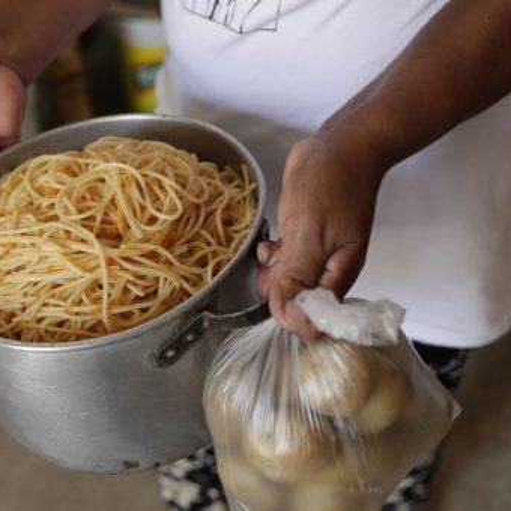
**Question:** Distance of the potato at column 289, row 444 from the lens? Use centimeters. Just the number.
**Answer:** 91.0

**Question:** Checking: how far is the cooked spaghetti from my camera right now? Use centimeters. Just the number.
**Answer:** 105.2

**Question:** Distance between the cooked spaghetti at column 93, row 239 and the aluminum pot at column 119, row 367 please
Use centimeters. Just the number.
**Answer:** 13.7

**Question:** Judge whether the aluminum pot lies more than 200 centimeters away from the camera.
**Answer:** No

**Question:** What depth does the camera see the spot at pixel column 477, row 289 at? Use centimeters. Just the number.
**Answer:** 119.7

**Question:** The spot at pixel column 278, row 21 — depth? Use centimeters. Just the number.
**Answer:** 107.9

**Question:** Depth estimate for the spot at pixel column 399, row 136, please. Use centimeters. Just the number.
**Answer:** 94.3

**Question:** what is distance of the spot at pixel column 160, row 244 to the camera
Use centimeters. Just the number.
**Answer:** 106.4

